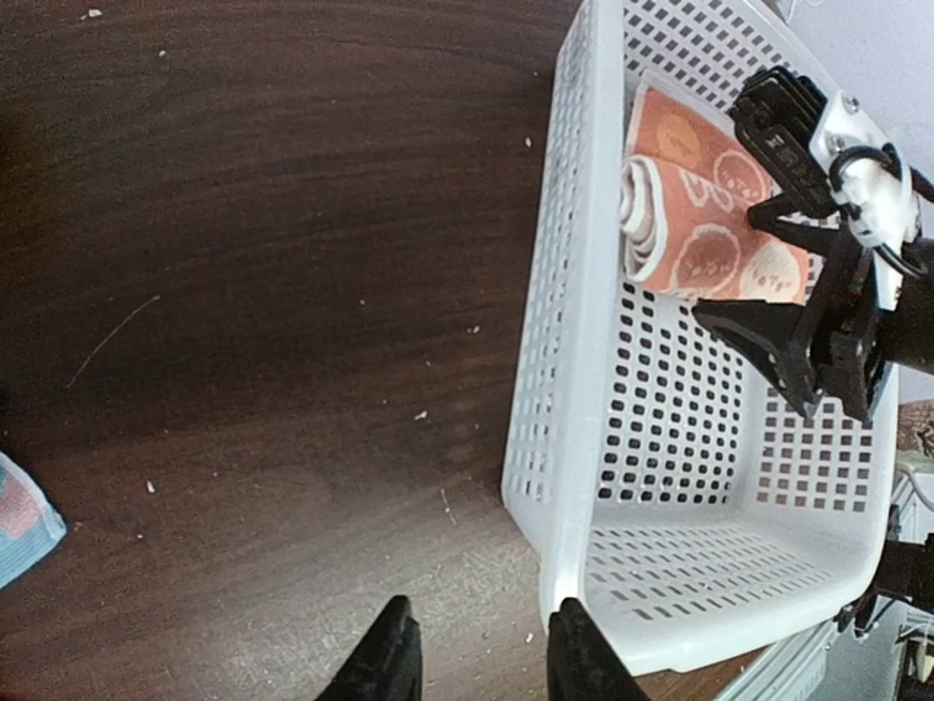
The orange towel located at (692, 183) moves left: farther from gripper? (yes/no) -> No.
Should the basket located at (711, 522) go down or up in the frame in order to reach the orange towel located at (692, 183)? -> up
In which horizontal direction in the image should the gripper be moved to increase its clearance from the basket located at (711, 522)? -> left
